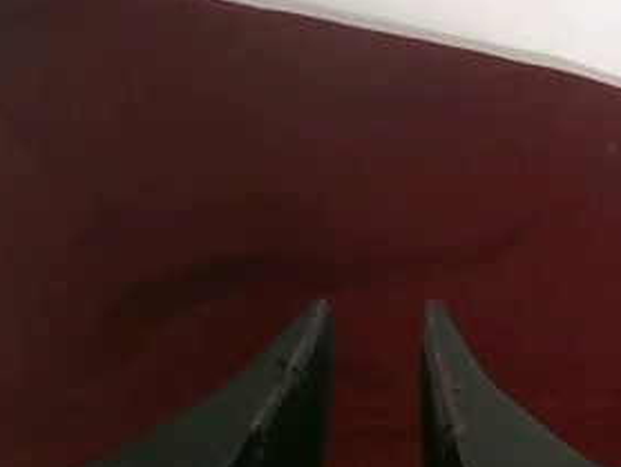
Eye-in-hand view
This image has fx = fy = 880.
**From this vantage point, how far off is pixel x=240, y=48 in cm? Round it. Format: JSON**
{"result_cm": 21}

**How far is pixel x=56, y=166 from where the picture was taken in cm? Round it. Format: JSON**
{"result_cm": 20}

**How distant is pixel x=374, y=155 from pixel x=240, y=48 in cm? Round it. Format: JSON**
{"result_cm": 5}

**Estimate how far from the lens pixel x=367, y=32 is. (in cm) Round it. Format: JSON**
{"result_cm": 24}

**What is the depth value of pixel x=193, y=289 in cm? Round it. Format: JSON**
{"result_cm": 22}

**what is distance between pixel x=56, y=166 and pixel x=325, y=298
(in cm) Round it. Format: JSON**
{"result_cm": 8}

